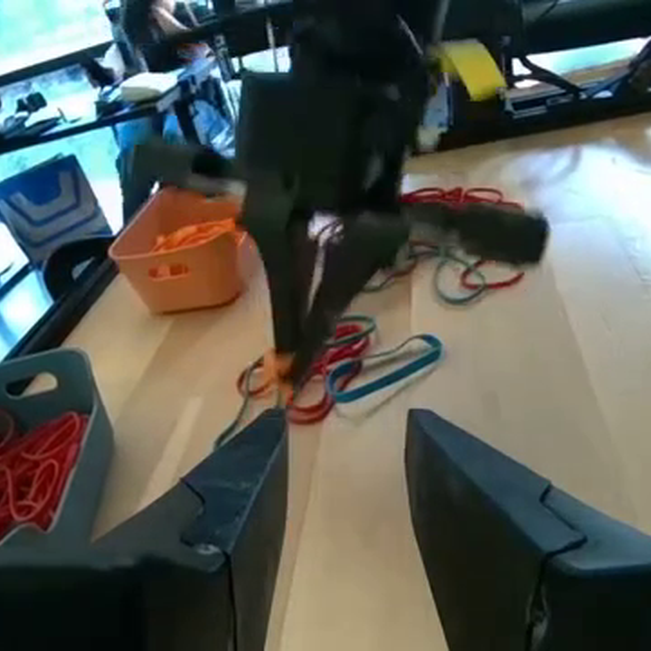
[request] With the gripper at the image centre, which of its sides is more likely to bump the orange basket located at 190,273, right or left?
[reply] Left.
[request] Does a leftward nudge carry the orange basket located at 190,273 toward the centre or away from the centre of the image?
[reply] Away from the centre.
